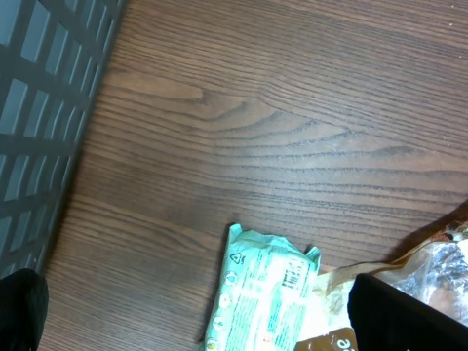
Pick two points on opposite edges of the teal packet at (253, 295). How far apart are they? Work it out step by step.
Actual span ~ 7.1 cm
Edges: (220, 287), (305, 308)
Apparent span = sqrt((305 - 220)**2 + (308 - 287)**2) = 88 px
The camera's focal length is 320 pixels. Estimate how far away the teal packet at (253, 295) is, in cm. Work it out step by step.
Depth = focal length * actual span / apparent span = 320 * 7.1 / 88 = 25.8 cm
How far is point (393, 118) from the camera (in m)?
0.27
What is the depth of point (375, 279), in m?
0.09
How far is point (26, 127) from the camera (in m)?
0.17
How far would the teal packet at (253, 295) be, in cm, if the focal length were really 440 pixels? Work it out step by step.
Depth = focal length * actual span / apparent span = 440 * 7.1 / 88 = 35.5 cm
